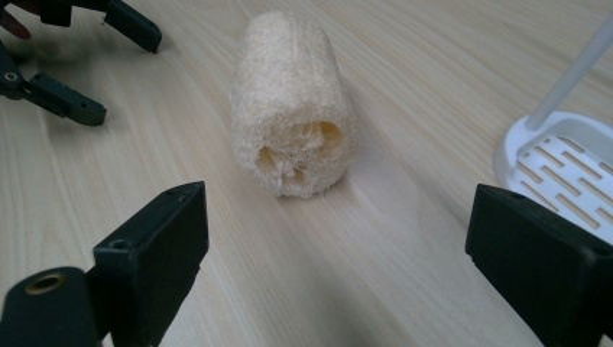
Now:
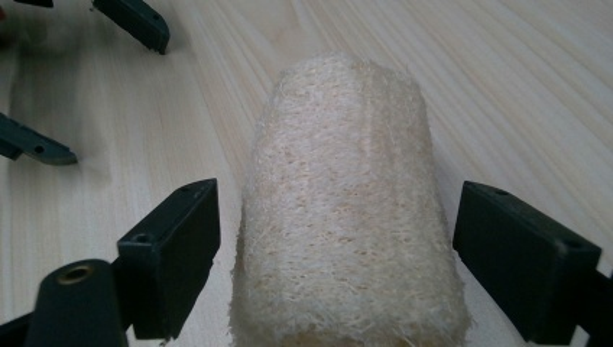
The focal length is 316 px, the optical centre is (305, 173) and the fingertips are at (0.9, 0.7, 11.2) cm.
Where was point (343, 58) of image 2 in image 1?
[278, 12]
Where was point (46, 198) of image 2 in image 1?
[84, 148]
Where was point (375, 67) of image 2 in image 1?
[296, 17]
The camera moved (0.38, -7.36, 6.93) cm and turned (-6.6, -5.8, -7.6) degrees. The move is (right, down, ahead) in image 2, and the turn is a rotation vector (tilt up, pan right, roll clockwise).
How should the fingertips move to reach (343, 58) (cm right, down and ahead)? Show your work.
Same point in image 1: (278, 12)
Lens distortion: small
With the camera's turn undone = (278, 12) rotated by (6.6, 5.8, 7.6) degrees = (335, -37)
Parallax in y = -37 - 58 = -95 px
Pixels from centre = -37 - 173 = -210 px
Depth = (focal length × move down - pixels from centre × move ahead) / parallax = (316 × (-7.36) - (-210) × 6.93) / (-95) = (-2325.76 - (-1455.3)) / (-95) = -870.46 / (-95) = 9.2 cm
Right of the camera = (x - centre x) × depth / focal length = (343 - 305) × 9.2 / 316 = 1.1 cm
Down from the camera = (y - centre y) × depth / focal length = (58 - 173) × 9.2 / 316 = -3.3 cm
Offset = (right, down, depth) - fingertips = (1.1, -3.3, 9.2) - (0.9, 0.7, 11.2) = (0.2, -4.0, -2.0) cm
Between the fingers? no
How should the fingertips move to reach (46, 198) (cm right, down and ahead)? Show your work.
Same point in image 1: (84, 148)
Lens distortion: small
With the camera's turn undone = (84, 148) rotated by (6.6, 5.8, 7.6) degrees = (132, 88)
Parallax in y = 88 - 198 = -110 px
Pixels from centre = 88 - 173 = -85 px
Depth = (focal length × move down - pixels from centre × move ahead) / parallax = (316 × (-7.36) - (-85) × 6.93) / (-110) = (-2325.76 - (-589.05)) / (-110) = -1736.71 / (-110) = 15.8 cm
Right of the camera ≈ -13.1 cm
Down from the camera ≈ 1.3 cm
Offset = (right, down, depth) - fingertips = (-13.1, 1.3, 15.8) - (0.9, 0.7, 11.2) = (-14.0, 0.6, 4.6) cm
Between the fingers? no
